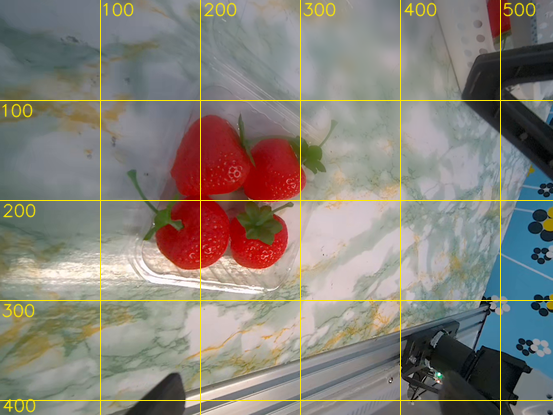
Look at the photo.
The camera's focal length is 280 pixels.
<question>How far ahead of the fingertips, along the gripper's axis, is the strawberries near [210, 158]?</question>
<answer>8.8 cm</answer>
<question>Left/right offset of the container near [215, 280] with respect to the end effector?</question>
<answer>Left by 6.6 cm</answer>
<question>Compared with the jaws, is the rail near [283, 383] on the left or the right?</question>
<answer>Left</answer>
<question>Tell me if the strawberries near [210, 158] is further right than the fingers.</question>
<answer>No</answer>
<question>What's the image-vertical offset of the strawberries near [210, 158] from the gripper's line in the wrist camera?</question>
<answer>Up by 5.4 cm</answer>
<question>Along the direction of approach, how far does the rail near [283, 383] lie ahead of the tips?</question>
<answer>12.4 cm</answer>
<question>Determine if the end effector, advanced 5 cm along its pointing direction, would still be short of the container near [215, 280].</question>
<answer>Yes</answer>
